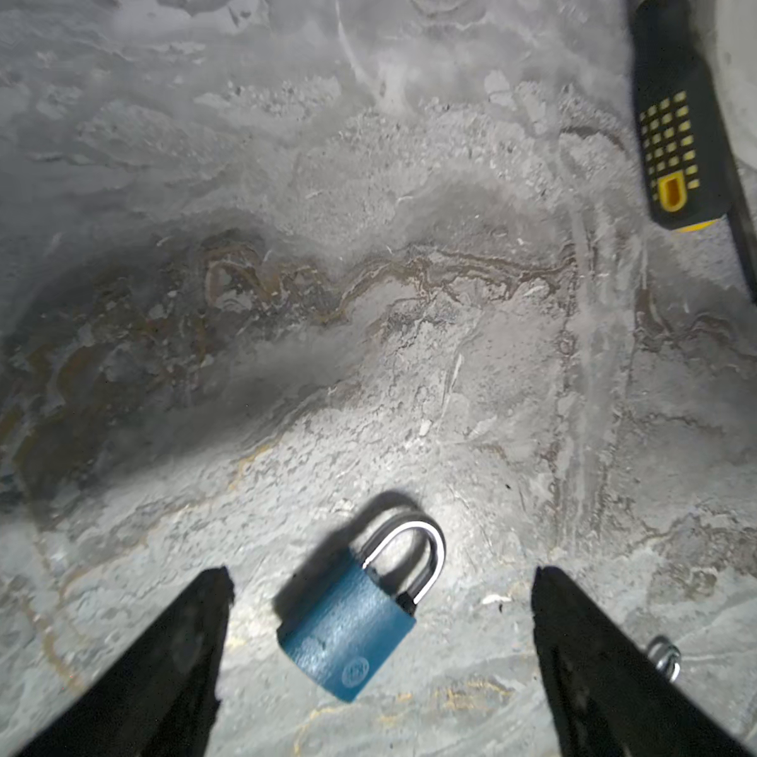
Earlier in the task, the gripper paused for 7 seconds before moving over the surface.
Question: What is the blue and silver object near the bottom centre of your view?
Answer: It is a padlock with a metal shackle.

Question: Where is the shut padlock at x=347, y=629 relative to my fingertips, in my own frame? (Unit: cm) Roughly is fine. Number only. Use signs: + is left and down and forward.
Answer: (1, 5, 3)

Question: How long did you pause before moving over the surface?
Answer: I paused for 7 seconds.

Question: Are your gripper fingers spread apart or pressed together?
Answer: They are spread apart.

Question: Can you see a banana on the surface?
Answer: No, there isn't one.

